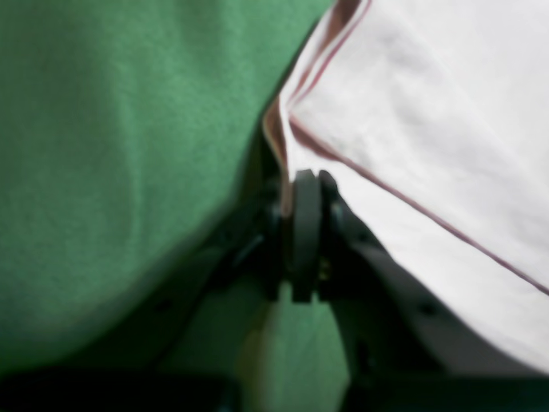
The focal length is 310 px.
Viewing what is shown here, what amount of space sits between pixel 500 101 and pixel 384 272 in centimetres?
15.5

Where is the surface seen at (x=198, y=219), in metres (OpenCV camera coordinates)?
(-0.027, 0.005, 0.114)

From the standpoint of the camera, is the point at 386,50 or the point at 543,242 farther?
the point at 543,242

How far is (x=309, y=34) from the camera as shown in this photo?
0.123 m

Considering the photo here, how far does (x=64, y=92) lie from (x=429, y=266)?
16.9cm

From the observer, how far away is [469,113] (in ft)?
0.509

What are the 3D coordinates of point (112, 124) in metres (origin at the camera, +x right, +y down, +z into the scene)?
(-0.052, -0.026, 0.103)

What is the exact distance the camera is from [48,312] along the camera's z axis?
0.101 m

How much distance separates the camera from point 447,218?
159mm

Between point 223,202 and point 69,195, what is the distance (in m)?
0.048

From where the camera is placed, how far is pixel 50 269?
0.330 ft

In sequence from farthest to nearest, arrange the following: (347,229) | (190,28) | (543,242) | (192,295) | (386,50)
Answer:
(543,242), (386,50), (190,28), (347,229), (192,295)

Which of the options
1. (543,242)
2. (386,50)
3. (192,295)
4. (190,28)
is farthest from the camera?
(543,242)

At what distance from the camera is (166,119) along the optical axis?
10.8 cm

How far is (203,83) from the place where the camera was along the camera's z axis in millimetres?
111

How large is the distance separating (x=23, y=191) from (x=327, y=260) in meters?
0.094

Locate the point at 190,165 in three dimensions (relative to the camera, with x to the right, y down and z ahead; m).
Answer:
(-0.029, -0.014, 0.112)

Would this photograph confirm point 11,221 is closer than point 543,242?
Yes

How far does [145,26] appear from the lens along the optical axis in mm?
103

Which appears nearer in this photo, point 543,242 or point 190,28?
point 190,28

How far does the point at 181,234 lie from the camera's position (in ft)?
0.371

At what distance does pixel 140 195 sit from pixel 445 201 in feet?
0.469

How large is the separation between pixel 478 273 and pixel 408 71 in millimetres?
119
